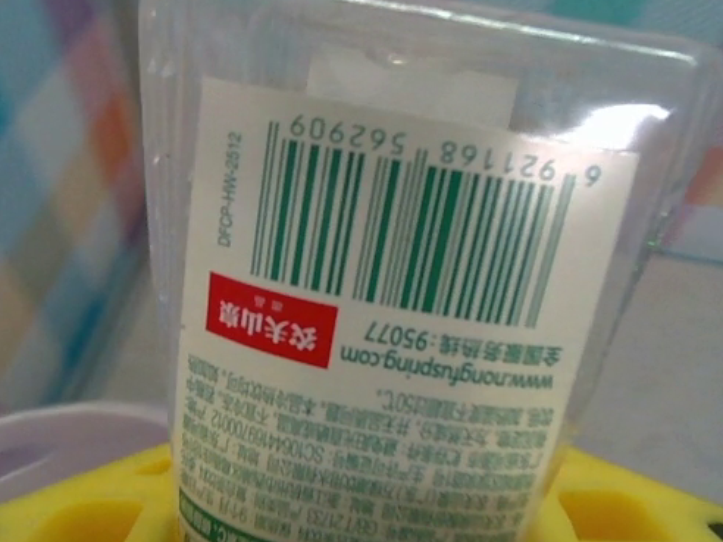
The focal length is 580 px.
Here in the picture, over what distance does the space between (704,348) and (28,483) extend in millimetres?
695

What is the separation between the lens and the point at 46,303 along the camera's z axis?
570 mm

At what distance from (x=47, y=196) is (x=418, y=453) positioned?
57.9 cm

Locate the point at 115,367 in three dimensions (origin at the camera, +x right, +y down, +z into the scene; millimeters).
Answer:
(-265, 104, 613)

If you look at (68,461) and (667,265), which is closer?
(68,461)

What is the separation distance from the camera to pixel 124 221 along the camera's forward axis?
722mm

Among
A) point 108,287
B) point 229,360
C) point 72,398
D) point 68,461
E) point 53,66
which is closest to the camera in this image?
point 229,360

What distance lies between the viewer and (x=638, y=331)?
0.698m

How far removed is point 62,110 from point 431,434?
0.587 m

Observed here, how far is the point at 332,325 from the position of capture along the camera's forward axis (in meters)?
0.052

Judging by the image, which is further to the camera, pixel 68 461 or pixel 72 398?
pixel 72 398

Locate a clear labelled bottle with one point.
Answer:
[418, 275]

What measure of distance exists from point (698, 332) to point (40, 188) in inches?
29.17

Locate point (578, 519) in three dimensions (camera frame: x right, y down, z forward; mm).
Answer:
(25, 28, 68)

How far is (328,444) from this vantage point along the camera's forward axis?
2.14 inches

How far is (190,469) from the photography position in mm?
61

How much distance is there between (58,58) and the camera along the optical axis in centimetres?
51.1

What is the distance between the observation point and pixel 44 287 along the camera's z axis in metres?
0.561
